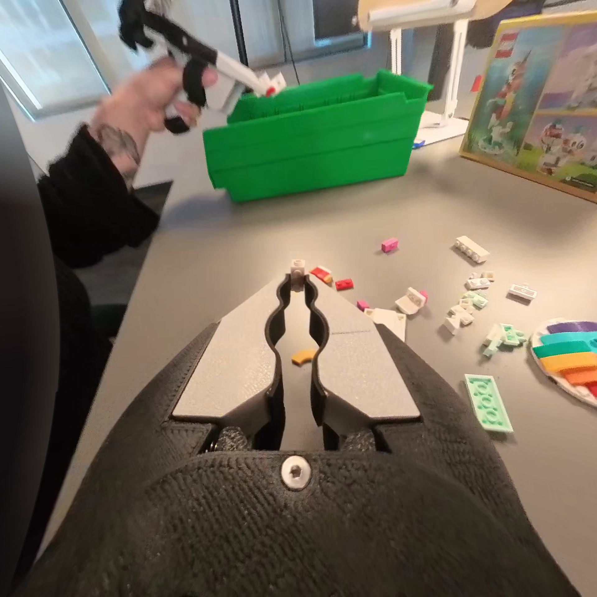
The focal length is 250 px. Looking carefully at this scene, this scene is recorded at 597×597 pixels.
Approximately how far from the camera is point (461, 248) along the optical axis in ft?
0.80

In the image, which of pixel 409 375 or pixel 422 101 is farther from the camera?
pixel 422 101

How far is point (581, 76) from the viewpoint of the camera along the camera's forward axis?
244 millimetres

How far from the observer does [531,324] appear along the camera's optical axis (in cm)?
18.4

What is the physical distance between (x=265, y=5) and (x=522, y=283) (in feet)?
9.57

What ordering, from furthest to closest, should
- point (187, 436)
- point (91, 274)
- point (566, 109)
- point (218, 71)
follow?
point (91, 274) → point (218, 71) → point (566, 109) → point (187, 436)

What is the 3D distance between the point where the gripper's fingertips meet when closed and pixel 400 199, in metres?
0.25

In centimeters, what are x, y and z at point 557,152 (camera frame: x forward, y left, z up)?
(28.0, -28.9, 16.4)

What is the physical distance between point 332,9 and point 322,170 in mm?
1221

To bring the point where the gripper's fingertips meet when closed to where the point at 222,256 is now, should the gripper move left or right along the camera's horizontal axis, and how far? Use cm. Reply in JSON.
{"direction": "left", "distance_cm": 9.0}

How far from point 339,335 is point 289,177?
33.3cm

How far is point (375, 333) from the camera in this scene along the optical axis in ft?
0.30

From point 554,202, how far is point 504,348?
223 mm

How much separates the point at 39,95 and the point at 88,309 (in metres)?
3.20

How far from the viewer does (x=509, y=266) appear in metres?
0.23

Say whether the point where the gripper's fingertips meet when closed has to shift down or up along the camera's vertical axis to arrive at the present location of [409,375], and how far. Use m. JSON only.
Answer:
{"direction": "down", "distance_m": 0.037}

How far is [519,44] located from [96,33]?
298.7 cm

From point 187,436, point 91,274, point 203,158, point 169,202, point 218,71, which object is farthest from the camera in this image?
point 91,274

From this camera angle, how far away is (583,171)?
26.5 centimetres

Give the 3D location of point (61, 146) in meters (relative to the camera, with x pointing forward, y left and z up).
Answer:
(2.290, 2.171, 1.386)

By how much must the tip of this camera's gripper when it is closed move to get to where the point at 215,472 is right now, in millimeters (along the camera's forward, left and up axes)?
(-103, 16, -48)

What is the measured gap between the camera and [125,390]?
194 millimetres

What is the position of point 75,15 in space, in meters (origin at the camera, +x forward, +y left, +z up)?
(1.835, 1.636, 2.074)

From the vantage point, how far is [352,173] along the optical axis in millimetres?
364

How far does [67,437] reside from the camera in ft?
0.59

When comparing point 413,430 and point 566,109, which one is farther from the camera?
point 566,109

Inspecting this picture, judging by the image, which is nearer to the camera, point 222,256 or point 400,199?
point 222,256
